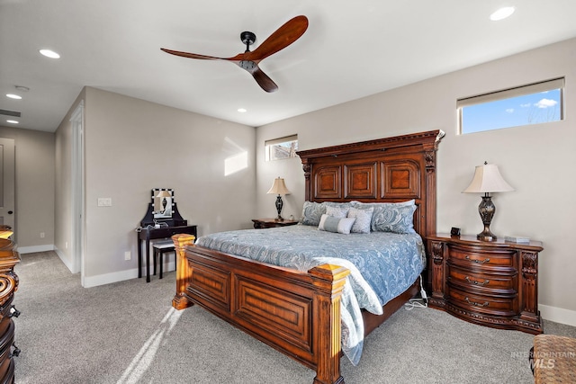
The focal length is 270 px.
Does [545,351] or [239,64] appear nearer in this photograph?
[545,351]

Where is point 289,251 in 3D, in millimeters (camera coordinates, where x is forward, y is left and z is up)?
(2188, -11, -478)

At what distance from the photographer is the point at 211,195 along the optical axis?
17.1 feet

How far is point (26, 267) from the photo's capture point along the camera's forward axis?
4809 millimetres

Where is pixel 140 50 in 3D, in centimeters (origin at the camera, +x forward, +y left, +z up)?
(287, 155, 149)

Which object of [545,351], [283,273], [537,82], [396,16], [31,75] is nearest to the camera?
[545,351]

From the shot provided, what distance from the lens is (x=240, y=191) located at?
5.71m

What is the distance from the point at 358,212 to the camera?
3.45 metres

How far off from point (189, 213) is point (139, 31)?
302cm

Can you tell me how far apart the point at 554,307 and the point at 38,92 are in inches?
274

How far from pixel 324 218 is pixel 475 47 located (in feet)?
8.17

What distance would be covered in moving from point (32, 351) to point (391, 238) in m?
3.36

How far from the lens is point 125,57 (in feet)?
9.84

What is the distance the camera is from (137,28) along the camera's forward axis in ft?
8.14

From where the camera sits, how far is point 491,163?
3096 millimetres

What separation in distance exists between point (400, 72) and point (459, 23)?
38.0 inches

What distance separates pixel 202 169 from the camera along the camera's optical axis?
16.6 feet

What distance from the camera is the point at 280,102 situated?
4496 mm

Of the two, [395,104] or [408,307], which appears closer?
[408,307]

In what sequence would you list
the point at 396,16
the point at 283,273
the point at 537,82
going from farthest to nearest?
the point at 537,82
the point at 396,16
the point at 283,273

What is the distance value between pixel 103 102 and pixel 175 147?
1172 millimetres

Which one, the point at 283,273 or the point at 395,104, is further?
the point at 395,104

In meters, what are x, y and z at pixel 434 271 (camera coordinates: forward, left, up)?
(3.07, -1.65, -0.89)
